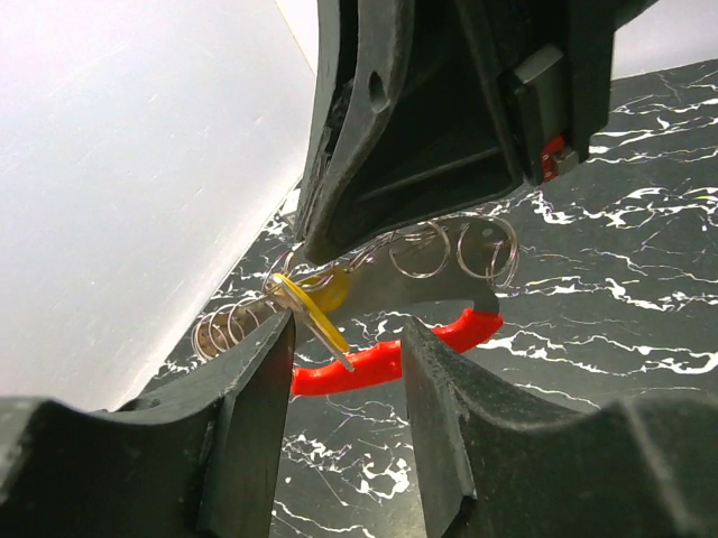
- ok so the point at (426, 399) and the point at (331, 192), which one is further away from the camera in this shot
A: the point at (331, 192)
B: the point at (426, 399)
- A
- I'd like to know how much farther the point at (638, 112) is than the point at (517, 370) from where the camera is.
A: 20.5 cm
B: 13.4 cm
- B
- What's the depth to the point at (279, 512)?
A: 103.4 cm
B: 35.4 cm
C: 60.5 cm
- B
- Where along the depth axis is the point at (430, 184), counting from the camera?
A: 4.2 cm
B: 7.9 cm
C: 14.9 cm
- C
- If I drew a straight line from the point at (279, 512) to the point at (541, 409), how long would it be?
A: 34.3 cm
B: 71.9 cm
- A
